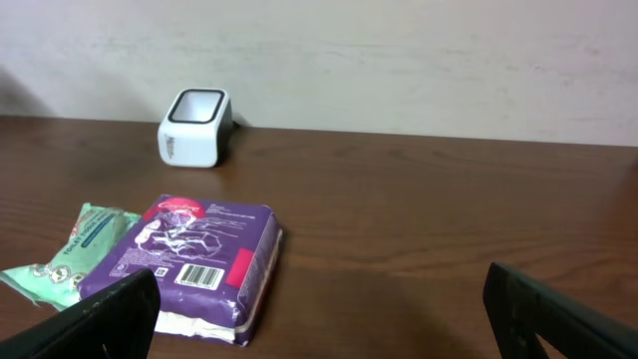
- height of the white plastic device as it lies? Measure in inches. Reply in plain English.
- Its top is 3 inches up.
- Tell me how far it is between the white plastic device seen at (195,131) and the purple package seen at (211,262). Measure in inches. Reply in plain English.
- Looks like 10 inches.
